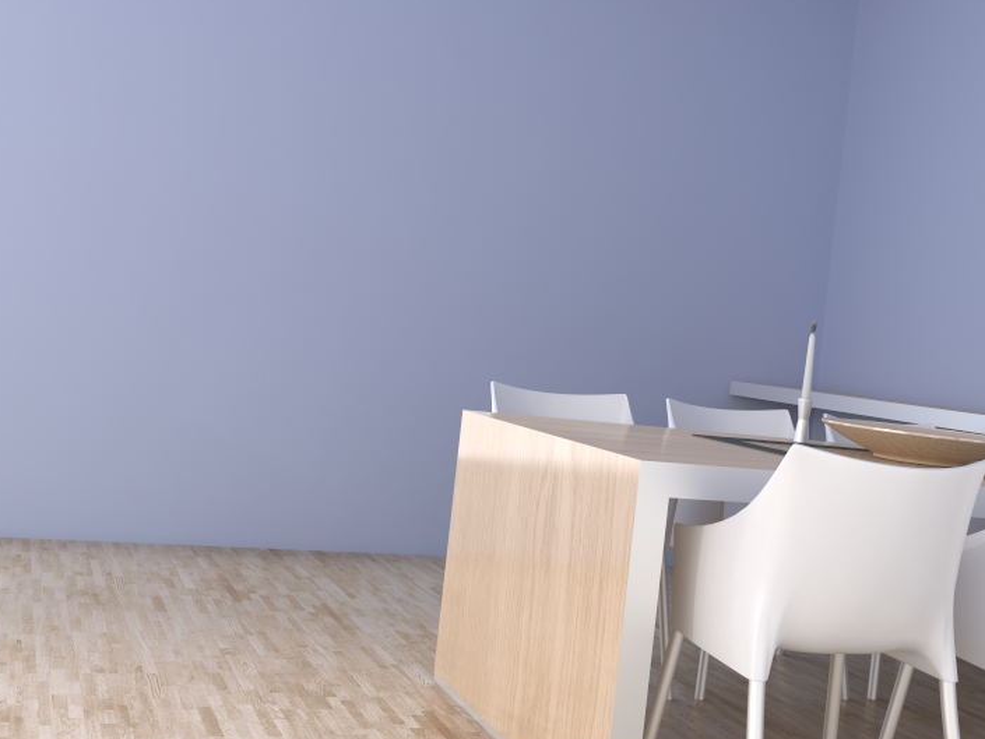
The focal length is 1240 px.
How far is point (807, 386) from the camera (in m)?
3.482
